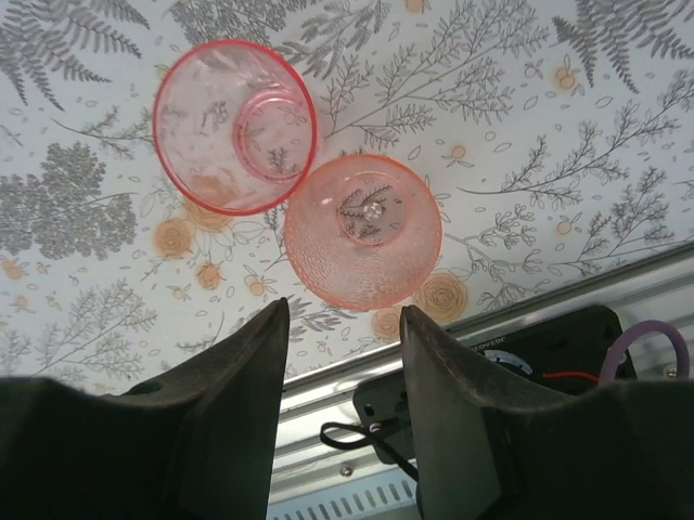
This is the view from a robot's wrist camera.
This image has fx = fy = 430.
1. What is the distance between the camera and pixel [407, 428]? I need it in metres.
0.327 m
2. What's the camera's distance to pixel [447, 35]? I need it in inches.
10.6 in
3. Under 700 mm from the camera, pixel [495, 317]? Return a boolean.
True
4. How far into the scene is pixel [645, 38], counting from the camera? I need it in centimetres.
26.1 cm
